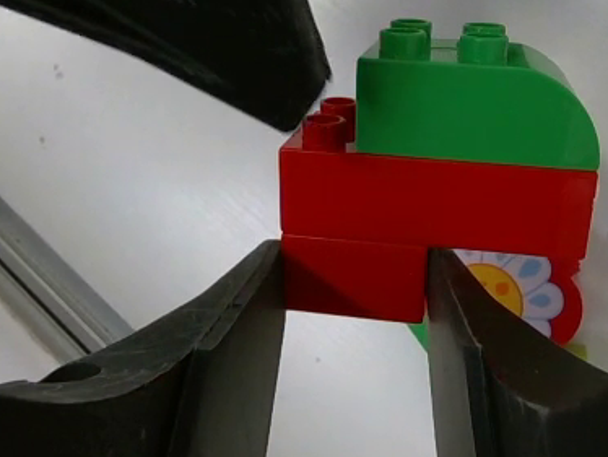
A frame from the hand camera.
Pixel <356, 311> — depth? (in cm)
=> 14.1
How far away from the viewer does pixel <467, 100> sit? (in cm)
=> 11.7
In terms of distance to the camera, which is greater: pixel <457, 90> or pixel <351, 345>?
=> pixel <351, 345>
How far back from the lens is pixel <275, 231>? (in cm)
=> 32.8
distance from pixel <467, 100> to pixel <275, 231>? (in cm)
=> 21.7
